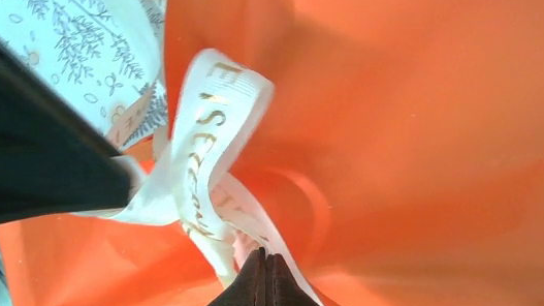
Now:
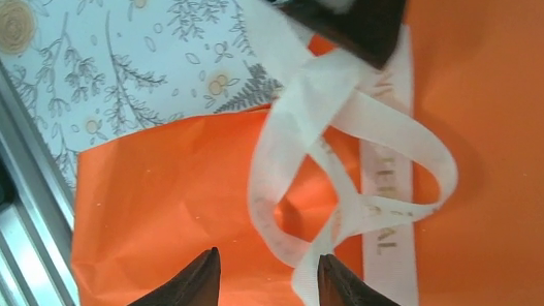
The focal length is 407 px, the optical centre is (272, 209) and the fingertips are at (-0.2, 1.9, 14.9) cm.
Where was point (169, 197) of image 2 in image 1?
[91, 240]
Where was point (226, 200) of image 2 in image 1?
[147, 229]
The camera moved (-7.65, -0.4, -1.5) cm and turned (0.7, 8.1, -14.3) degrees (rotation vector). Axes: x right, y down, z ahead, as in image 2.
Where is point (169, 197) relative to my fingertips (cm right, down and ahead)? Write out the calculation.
In image 1: (91, 240)
Lens distortion: small
Without the rotation = (91, 240) rotated by (-0.7, -8.1, 14.3) degrees = (14, 191)
Parallax in x = 14 - 169 = -155 px
Pixels from centre = 14 - 272 = -258 px
Depth = (focal length * move right - pixels from centre * move ahead) / parallax = (407 * (-7.65) - (-258) * (-1.5)) / (-155) = (-3113.55 - 387) / (-155) = -3500.55 / (-155) = 22.6 cm
Right of the camera = (x - centre x) * depth / focal length = (169 - 272) * 22.6 / 407 = -5.7 cm
Down from the camera = (y - centre y) * depth / focal length = (197 - 209) * 22.6 / 407 = -0.7 cm
From the fingertips = (right, down, depth) - fingertips = (-5.7, -0.7, 22.6) - (-0.2, 1.9, 14.9) = (-5.5, -2.6, 7.7) cm
Between the fingers? no
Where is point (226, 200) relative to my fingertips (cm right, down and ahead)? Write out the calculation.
In image 1: (147, 229)
Lens distortion: small
Without the rotation = (147, 229) rotated by (-0.7, -8.1, 14.3) degrees = (79, 194)
Parallax in x = 79 - 226 = -147 px
Pixels from centre = 79 - 272 = -193 px
Depth = (focal length * move right - pixels from centre * move ahead) / parallax = (407 * (-7.65) - (-193) * (-1.5)) / (-147) = (-3113.55 - 289.5) / (-147) = -3403.05 / (-147) = 23.2 cm
Right of the camera = (x - centre x) * depth / focal length = (226 - 272) * 23.2 / 407 = -2.6 cm
Down from the camera = (y - centre y) * depth / focal length = (200 - 209) * 23.2 / 407 = -0.5 cm
From the fingertips = (right, down, depth) - fingertips = (-2.6, -0.5, 23.2) - (-0.2, 1.9, 14.9) = (-2.4, -2.4, 8.3) cm
Between the fingers? no
